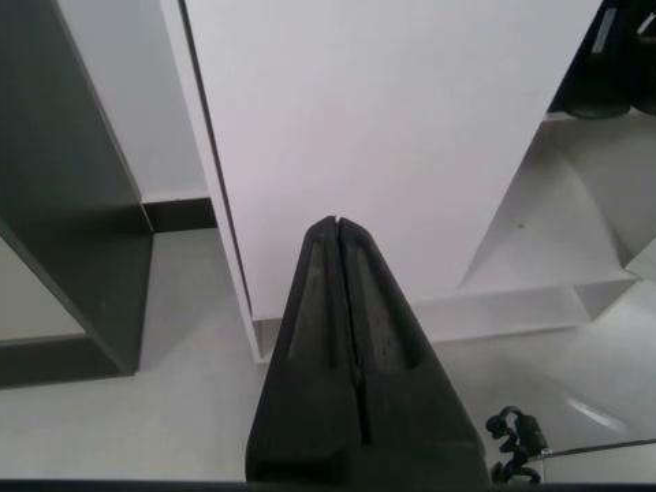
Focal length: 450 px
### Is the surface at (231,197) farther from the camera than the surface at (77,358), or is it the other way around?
surface at (77,358)

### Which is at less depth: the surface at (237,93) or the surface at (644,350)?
surface at (237,93)

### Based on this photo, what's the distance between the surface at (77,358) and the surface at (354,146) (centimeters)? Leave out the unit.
43.6

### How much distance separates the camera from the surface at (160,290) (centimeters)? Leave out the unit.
61.3

